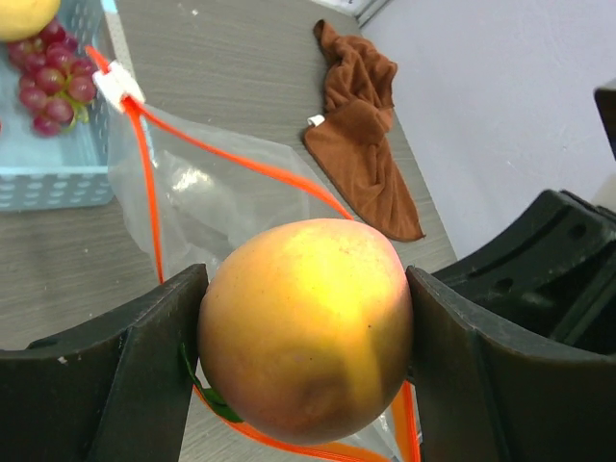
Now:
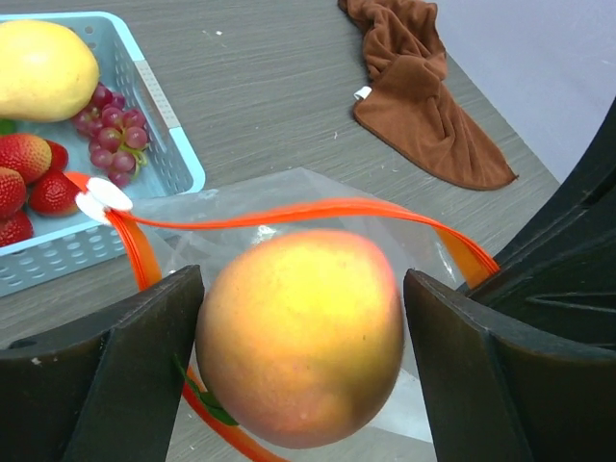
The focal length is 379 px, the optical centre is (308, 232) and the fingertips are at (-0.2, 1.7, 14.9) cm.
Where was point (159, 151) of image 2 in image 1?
[104, 112]
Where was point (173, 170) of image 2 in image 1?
[114, 137]
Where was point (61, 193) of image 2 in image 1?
out of view
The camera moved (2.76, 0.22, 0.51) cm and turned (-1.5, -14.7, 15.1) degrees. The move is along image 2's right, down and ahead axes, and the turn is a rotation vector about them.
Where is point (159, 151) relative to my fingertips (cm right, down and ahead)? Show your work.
Match in image 1: (104, 112)
Lens distortion: small
Corrected for the turn = (104, 112) rotated by (1.5, 14.7, -15.1) degrees = (192, 154)
Shift in x = 192 - 159 = 33 px
Pixels from centre = 192 - 308 = -116 px
Depth = (focal length × move right - pixels from centre × move ahead) / shift = (379 × 2.76 - (-116) × 0.51) / 33 = (1046.04 - (-59.16)) / 33 = 1105.2 / 33 = 33.5 cm
Right of the camera = (x - centre x) × depth / focal length = (159 - 308) × 33.5 / 379 = -13.2 cm
Down from the camera = (y - centre y) × depth / focal length = (151 - 232) × 33.5 / 379 = -7.2 cm
Offset = (right, down, depth) - fingertips = (-13.2, -7.2, 33.5) - (-0.2, 1.7, 14.9) = (-13.0, -8.9, 18.6) cm
Between the fingers? no
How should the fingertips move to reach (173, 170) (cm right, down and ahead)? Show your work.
Match in image 1: (114, 137)
Lens distortion: small
Corrected for the turn = (114, 137) rotated by (1.5, 14.7, -15.1) degrees = (206, 173)
Shift in x = 206 - 173 = 33 px
Pixels from centre = 206 - 308 = -102 px
Depth = (focal length × move right - pixels from centre × move ahead) / shift = (379 × 2.76 - (-102) × 0.51) / 33 = (1046.04 - (-52.02)) / 33 = 1098.06 / 33 = 33.3 cm
Right of the camera = (x - centre x) × depth / focal length = (173 - 308) × 33.3 / 379 = -11.9 cm
Down from the camera = (y - centre y) × depth / focal length = (170 - 232) × 33.3 / 379 = -5.4 cm
Offset = (right, down, depth) - fingertips = (-11.9, -5.4, 33.3) - (-0.2, 1.7, 14.9) = (-11.7, -7.1, 18.4) cm
Between the fingers? no
